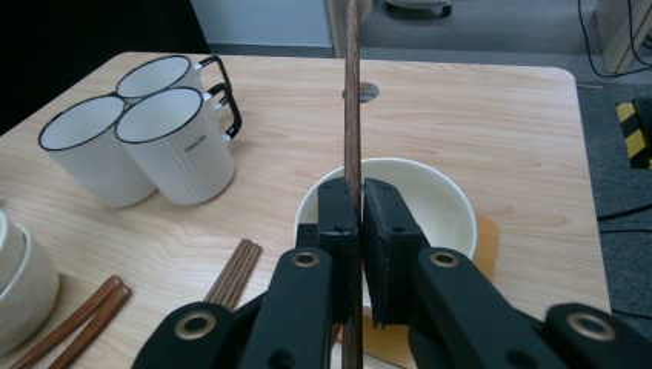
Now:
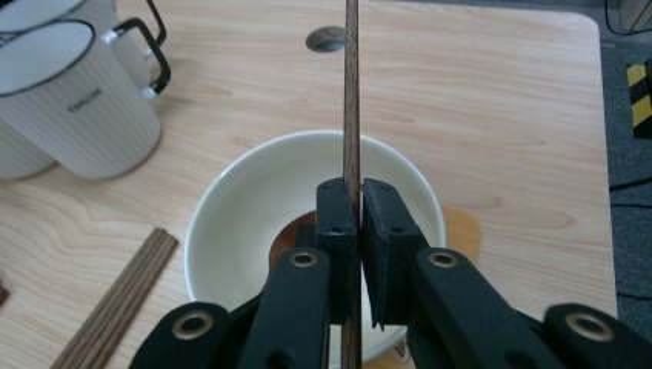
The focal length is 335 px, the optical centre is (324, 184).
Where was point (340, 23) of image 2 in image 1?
[368, 80]
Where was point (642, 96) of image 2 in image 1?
[633, 130]
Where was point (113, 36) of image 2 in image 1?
[209, 96]
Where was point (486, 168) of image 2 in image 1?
[497, 185]
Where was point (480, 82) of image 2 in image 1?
[486, 121]
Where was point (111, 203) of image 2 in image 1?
[202, 223]
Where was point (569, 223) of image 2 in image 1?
[565, 222]
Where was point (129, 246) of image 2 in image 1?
[222, 254]
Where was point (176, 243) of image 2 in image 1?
[260, 250]
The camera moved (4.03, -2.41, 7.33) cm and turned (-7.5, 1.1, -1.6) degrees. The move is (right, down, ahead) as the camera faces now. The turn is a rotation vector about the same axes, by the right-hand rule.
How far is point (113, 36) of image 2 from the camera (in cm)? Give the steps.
In image 1: (209, 96)
Lens distortion: small
With the camera's turn undone = (209, 96) rotated by (7.5, -1.1, 1.6) degrees = (200, 43)
Shift in x = 200 - 113 = 87 px
Pixels from centre = 200 - 324 = -124 px
Depth = (focal length * move right - pixels from centre * move ahead) / shift = (335 * 4.03 - (-124) * 7.33) / 87 = (1350.05 - (-908.92)) / 87 = 2258.97 / 87 = 26.0 cm
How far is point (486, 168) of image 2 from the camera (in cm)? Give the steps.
In image 1: (497, 185)
Lens distortion: small
With the camera's turn undone = (497, 185) rotated by (7.5, -1.1, 1.6) degrees = (491, 146)
Shift in y = 146 - 168 = -22 px
Pixels from centre = 146 - 184 = -38 px
Depth = (focal length * move down - pixels from centre * move ahead) / shift = (335 * (-2.41) - (-38) * 7.33) / (-22) = (-807.35 - (-278.54)) / (-22) = -528.81 / (-22) = 24.0 cm
